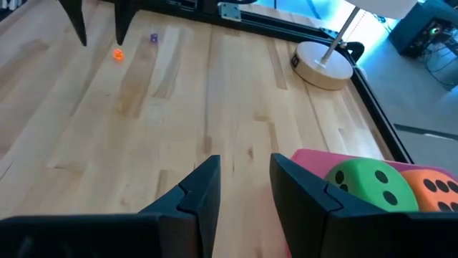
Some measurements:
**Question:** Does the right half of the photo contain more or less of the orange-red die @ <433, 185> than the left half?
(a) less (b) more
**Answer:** b

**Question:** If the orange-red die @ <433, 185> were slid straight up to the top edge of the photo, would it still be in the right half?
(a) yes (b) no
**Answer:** a

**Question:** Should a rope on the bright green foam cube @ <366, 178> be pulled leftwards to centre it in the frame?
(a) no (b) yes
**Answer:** b

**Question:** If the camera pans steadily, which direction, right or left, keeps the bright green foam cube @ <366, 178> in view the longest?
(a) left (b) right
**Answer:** b

